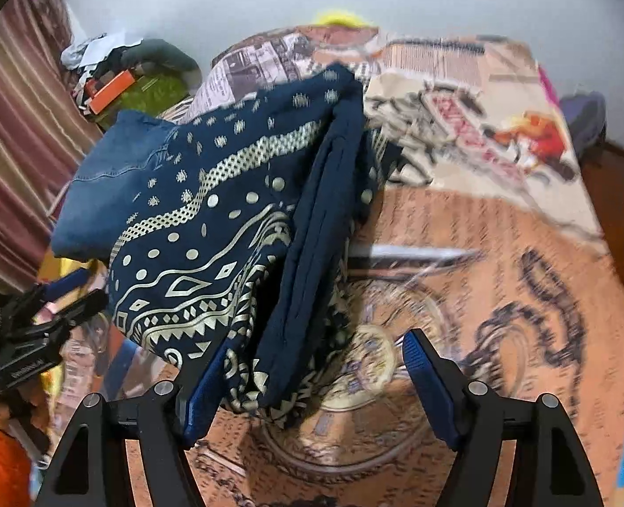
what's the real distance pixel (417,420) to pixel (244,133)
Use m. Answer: 0.227
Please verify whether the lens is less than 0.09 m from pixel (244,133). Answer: no
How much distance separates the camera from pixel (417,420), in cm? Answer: 11.4
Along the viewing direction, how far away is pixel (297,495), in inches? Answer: 4.0
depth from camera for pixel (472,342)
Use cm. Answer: 12.3
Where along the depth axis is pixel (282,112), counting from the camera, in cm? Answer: 19.3
